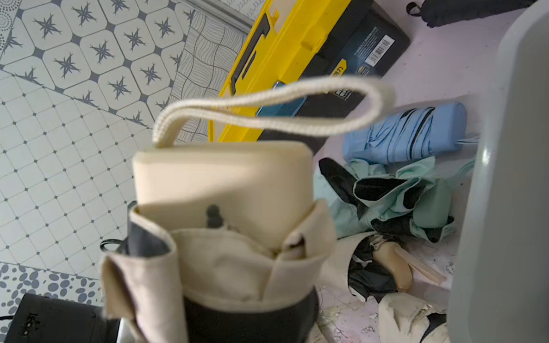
**I wonder if the spot at pixel column 142, row 137 is further away from the camera than the spot at pixel column 402, row 233.**
Yes

**Depth estimate for the spot at pixel column 411, row 28, please. I need it in inches.**
19.7

**Which of these two is further from the camera: the spot at pixel column 299, row 320, the spot at pixel column 101, row 238?**
spot at pixel column 101, row 238

**I need to know which of the spot at pixel column 277, row 165 and the spot at pixel column 536, row 165 is farther from the camera.**
spot at pixel column 536, row 165

